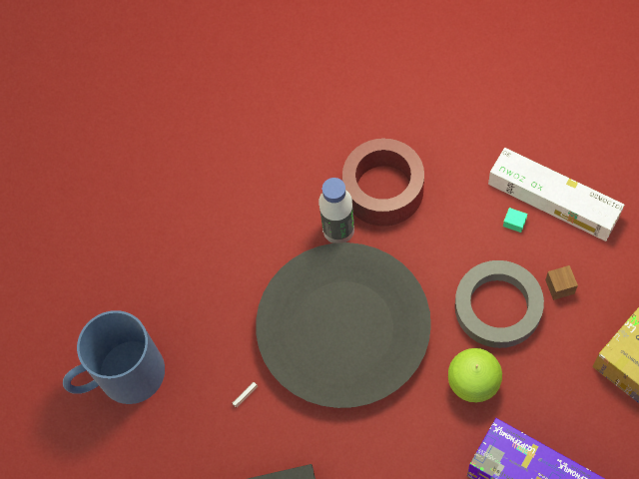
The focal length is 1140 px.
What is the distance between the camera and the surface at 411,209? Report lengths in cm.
156 cm
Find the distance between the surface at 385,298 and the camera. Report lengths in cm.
153 cm
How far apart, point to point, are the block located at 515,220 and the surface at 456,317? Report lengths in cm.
16 cm
